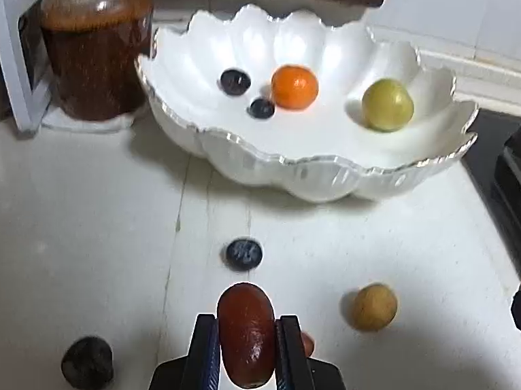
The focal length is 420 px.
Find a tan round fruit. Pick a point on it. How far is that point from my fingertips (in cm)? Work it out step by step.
Where the fingertips would meet: at (244, 329), depth ≈ 13.1 cm
Tan round fruit: at (373, 310), depth ≈ 22.1 cm
Ahead = object depth − fingertip depth = 22.1 − 13.1 = 9.0 cm
Right of the fingertips ≈ 7.2 cm
Down from the fingertips ≈ 1.5 cm
Total distance = √(ahead² + right² + down²) = √(9.0² + 7.2² + 1.5²) = 11.6 cm
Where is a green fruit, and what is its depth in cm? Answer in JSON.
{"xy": [388, 107], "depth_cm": 34.2}
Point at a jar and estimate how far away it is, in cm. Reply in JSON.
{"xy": [98, 6], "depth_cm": 28.5}
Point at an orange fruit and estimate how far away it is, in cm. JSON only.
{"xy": [294, 85], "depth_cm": 36.2}
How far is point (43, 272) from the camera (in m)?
0.245
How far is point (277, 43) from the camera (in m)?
0.425
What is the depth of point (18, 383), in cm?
19.1
